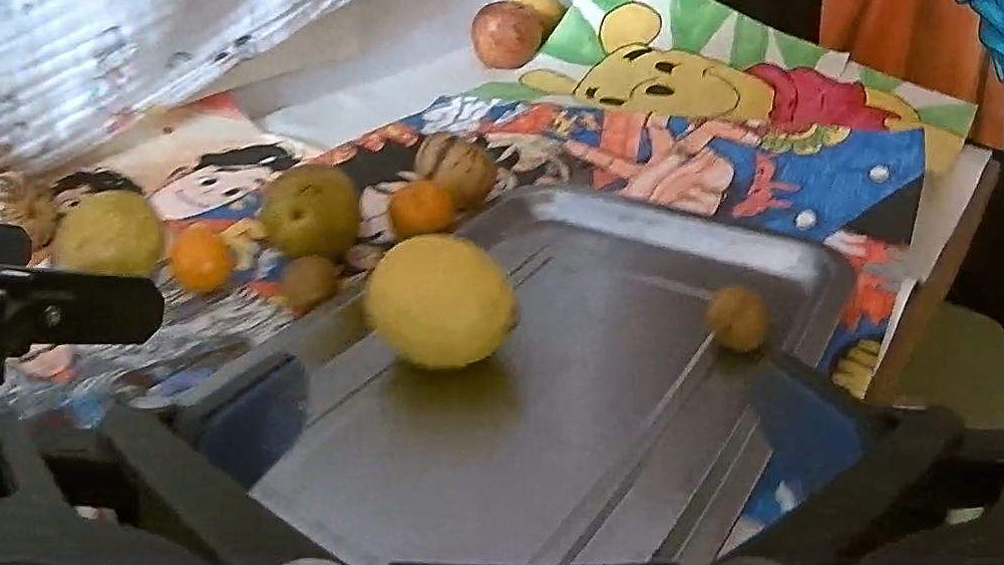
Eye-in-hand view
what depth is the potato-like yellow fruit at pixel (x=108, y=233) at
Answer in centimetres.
Approximately 33 centimetres.

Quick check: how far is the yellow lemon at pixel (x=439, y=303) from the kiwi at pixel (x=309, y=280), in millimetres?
Approximately 86 millimetres.

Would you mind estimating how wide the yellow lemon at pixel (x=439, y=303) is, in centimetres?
Approximately 6 centimetres.

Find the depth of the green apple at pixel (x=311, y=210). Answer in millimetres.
Approximately 356 millimetres.

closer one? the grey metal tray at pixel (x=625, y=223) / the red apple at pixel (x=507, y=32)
The grey metal tray.

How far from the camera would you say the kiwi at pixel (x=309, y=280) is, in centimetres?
Approximately 34 centimetres.

